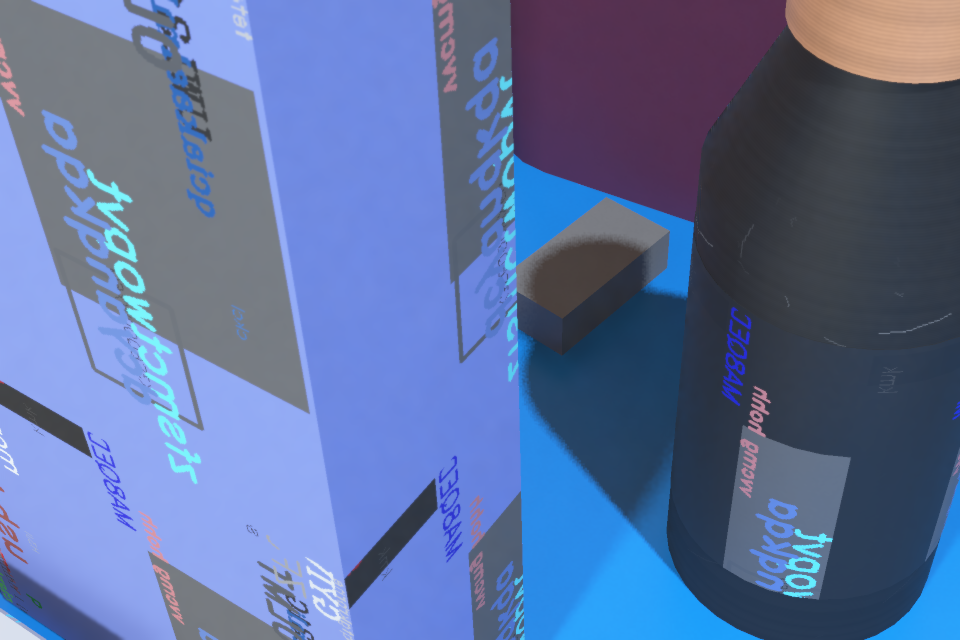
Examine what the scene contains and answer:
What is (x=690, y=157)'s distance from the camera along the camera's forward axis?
32.6 centimetres

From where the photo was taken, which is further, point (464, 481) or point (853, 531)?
point (853, 531)

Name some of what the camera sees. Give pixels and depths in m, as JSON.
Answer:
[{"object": "block", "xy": [587, 273], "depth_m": 0.311}]

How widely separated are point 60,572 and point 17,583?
0.074 feet

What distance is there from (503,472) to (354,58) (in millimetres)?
86

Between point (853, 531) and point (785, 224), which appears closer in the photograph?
point (785, 224)

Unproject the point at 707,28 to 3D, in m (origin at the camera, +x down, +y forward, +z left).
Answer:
(-0.061, 0.301, -0.048)

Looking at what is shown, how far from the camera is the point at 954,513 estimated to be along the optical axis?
0.903ft

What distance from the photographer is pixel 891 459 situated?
220 millimetres

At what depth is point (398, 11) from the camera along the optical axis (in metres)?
0.139

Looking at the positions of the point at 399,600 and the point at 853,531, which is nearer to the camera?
the point at 399,600

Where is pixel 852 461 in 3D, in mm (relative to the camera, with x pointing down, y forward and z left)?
(22, 219, -57)

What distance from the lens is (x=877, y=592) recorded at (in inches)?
9.68

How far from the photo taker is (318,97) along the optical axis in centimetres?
13.3

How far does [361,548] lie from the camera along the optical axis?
17.7 centimetres

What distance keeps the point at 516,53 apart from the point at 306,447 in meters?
0.193

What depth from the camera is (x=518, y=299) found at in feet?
1.012

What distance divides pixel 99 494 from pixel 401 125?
8.8cm
